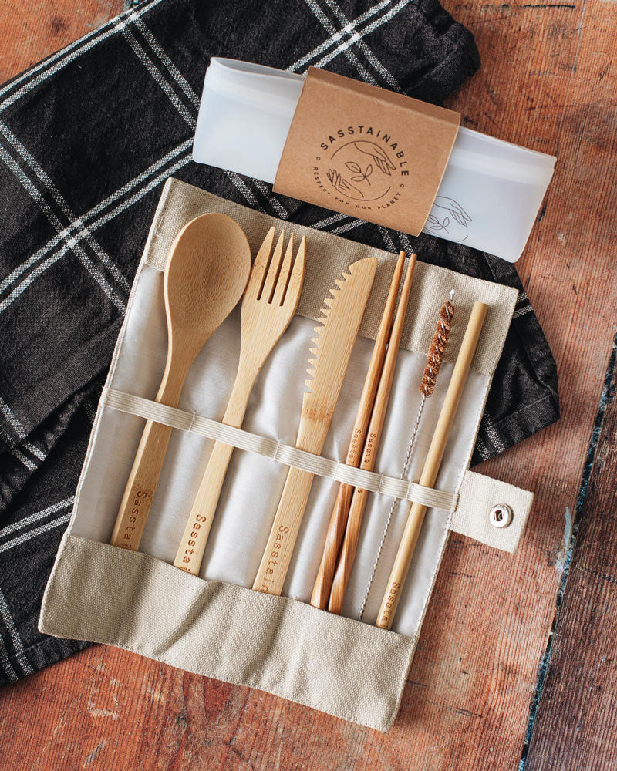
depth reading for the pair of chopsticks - 42.9 cm
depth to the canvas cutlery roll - 43.0 cm
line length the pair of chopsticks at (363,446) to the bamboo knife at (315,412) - 2.9 cm
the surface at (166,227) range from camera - 43.0 cm
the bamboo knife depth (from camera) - 42.6 cm
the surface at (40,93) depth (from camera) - 44.0 cm
